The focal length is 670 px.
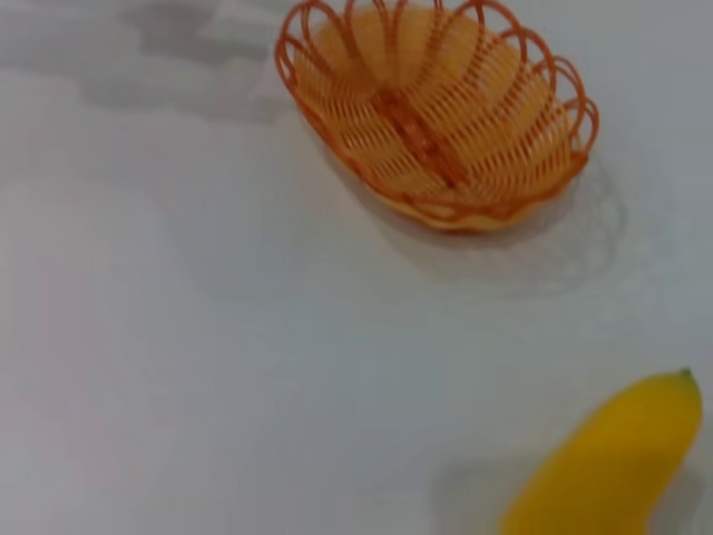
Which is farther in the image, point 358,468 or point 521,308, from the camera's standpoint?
point 521,308

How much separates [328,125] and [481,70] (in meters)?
0.090

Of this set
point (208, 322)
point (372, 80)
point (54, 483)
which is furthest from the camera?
point (372, 80)

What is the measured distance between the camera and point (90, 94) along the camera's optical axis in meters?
0.384

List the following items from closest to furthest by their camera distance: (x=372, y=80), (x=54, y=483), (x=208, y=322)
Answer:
(x=54, y=483)
(x=208, y=322)
(x=372, y=80)

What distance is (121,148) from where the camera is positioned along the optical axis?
35.8 centimetres

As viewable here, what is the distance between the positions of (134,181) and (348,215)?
111mm

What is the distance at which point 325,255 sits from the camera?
1.036 feet

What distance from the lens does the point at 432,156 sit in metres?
0.349

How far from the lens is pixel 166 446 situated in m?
0.262

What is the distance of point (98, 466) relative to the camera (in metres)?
0.257

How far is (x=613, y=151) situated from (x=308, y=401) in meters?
0.208

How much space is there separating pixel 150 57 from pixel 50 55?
6.0 centimetres

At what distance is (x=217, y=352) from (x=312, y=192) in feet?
0.322

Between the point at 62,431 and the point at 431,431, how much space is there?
14.4 centimetres

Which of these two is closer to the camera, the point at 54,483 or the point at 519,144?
the point at 54,483

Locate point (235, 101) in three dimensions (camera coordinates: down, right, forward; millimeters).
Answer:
(-94, -72, 380)

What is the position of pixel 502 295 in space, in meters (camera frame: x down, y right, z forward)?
(0.012, 0.062, 0.302)

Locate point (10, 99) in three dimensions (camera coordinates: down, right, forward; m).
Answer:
(-0.095, -0.198, 0.382)

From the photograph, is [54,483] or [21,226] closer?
[54,483]

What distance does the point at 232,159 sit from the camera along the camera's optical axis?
35.3 cm

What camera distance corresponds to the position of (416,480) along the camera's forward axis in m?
0.253

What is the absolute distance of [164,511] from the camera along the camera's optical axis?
9.75 inches
